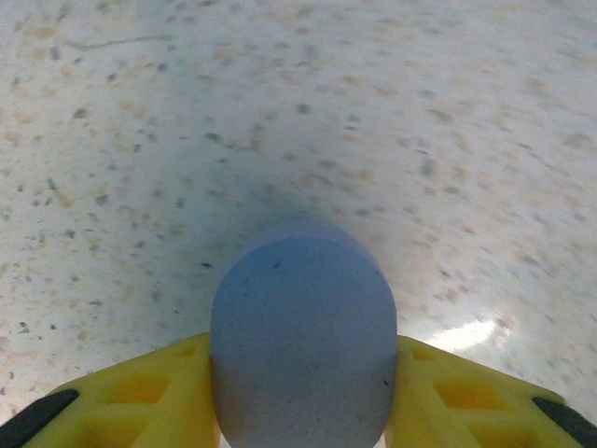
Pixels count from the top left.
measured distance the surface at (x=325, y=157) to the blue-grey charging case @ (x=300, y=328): 2 inches
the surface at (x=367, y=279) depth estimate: 3 inches
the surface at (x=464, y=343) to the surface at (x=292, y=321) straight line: 3 inches
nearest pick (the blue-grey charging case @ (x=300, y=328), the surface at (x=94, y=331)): the blue-grey charging case @ (x=300, y=328)
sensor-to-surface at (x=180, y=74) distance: 4 inches
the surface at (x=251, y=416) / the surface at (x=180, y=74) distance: 3 inches
